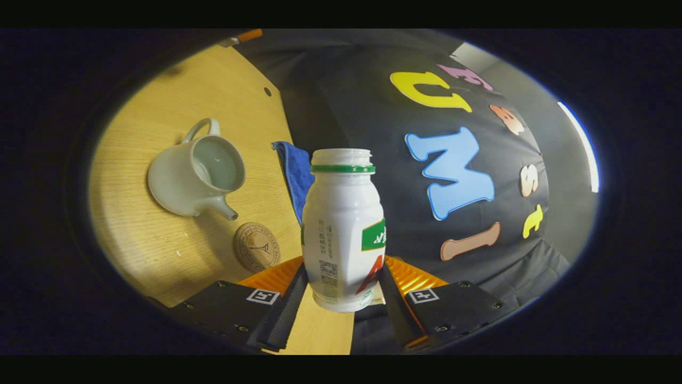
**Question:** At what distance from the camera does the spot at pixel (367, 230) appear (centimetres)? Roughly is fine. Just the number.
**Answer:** 9

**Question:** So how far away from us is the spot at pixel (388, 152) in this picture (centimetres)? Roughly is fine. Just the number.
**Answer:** 51

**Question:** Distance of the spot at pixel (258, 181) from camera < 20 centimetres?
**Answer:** No.

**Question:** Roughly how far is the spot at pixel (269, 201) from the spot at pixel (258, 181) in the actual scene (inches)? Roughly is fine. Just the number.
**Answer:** 2

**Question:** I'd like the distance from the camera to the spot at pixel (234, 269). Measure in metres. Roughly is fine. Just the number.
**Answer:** 0.14

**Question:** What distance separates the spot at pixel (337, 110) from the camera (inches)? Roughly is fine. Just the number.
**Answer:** 20

